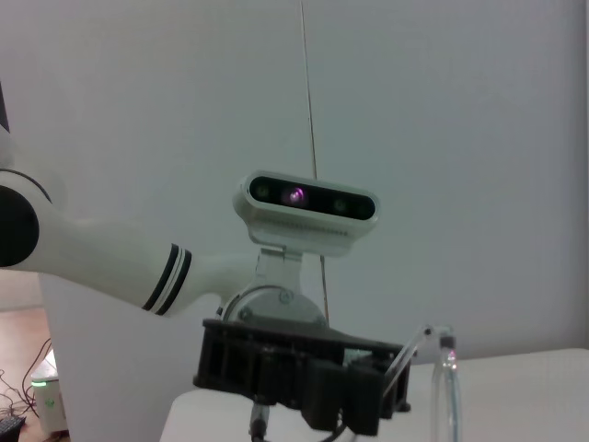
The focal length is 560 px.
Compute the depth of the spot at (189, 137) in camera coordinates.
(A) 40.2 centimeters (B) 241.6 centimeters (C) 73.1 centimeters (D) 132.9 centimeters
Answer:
(C) 73.1 centimeters
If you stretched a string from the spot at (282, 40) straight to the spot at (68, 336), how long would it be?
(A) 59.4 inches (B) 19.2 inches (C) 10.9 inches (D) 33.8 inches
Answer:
(B) 19.2 inches
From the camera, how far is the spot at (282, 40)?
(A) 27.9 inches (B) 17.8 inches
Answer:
(A) 27.9 inches
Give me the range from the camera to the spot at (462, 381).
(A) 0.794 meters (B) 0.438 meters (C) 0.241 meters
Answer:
(A) 0.794 meters
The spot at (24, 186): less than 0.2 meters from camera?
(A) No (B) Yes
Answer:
(A) No
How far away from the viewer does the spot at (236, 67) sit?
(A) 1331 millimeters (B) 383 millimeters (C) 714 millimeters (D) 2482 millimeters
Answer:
(C) 714 millimeters
